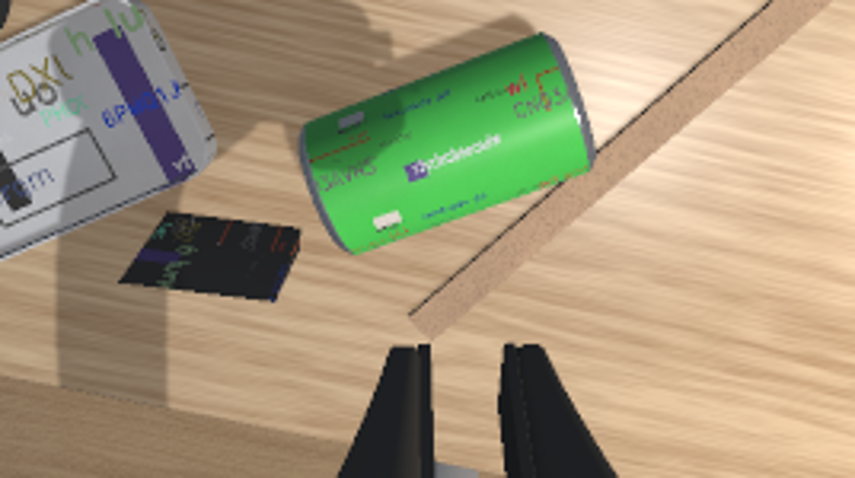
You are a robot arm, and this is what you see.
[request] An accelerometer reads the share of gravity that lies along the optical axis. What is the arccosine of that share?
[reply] 18 degrees.
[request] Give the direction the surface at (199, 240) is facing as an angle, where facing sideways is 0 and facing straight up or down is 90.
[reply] 10 degrees.
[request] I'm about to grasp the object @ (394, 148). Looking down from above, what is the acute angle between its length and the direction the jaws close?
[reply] 21 degrees.
